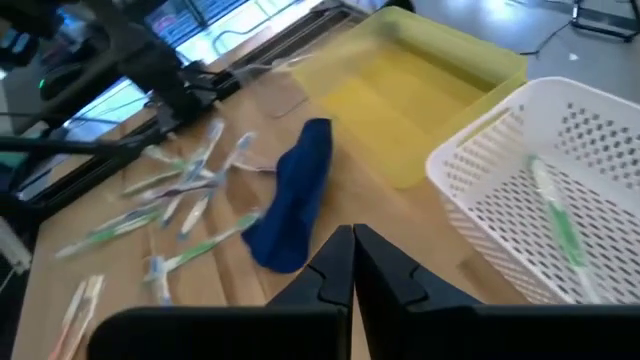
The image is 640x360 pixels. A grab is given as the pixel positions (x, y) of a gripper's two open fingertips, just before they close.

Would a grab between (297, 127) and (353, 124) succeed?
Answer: No

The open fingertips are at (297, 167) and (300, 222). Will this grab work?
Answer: No

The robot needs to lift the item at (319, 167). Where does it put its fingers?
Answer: [[269, 193], [332, 191]]

